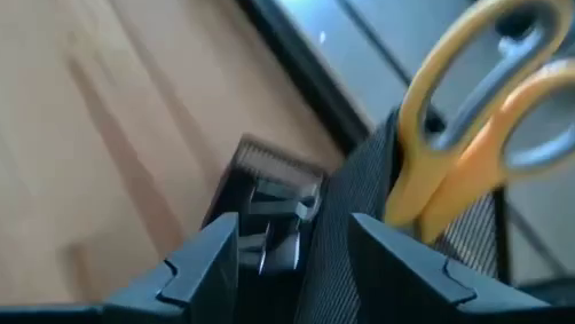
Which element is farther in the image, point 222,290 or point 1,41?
point 1,41

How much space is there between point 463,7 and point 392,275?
8.416ft

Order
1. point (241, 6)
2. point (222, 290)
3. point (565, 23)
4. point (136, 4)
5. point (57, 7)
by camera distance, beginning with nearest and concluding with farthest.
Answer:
point (222, 290)
point (565, 23)
point (57, 7)
point (136, 4)
point (241, 6)

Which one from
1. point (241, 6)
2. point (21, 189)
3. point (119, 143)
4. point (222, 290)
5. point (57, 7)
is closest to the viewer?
point (222, 290)

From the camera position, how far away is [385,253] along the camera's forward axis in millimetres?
83

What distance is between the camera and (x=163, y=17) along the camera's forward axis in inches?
10.35

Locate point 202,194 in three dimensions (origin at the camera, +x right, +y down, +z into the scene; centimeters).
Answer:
(-4.9, 1.8, 21.0)

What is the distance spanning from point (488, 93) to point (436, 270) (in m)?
0.09

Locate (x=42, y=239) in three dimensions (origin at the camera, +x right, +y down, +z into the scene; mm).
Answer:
(-116, 37, 168)

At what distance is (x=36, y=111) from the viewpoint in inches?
7.69

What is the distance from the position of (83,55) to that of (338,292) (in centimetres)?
20.5

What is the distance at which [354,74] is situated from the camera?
5.281 ft

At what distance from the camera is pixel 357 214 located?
10.5cm

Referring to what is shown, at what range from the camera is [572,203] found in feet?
5.76

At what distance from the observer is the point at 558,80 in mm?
136

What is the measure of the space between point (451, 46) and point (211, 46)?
7.10 inches

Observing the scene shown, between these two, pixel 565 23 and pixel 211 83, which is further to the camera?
pixel 211 83

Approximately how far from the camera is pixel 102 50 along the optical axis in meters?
0.23

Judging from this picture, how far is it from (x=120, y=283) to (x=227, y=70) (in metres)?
0.16

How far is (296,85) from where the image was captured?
0.910 feet

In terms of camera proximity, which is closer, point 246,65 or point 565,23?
point 565,23

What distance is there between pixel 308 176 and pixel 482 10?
0.363 feet

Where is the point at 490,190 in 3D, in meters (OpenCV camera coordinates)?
(0.077, 0.011, 0.146)
